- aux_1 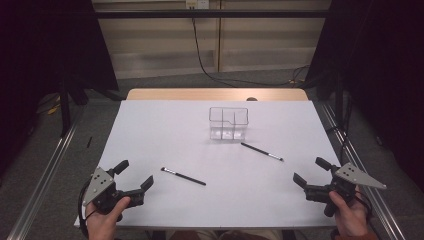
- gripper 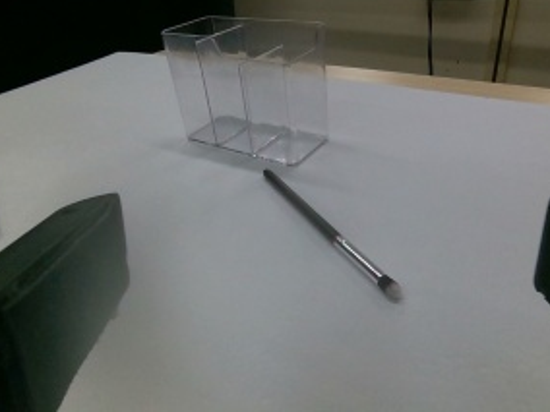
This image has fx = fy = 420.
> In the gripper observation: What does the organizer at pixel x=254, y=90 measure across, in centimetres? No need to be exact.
about 13 cm
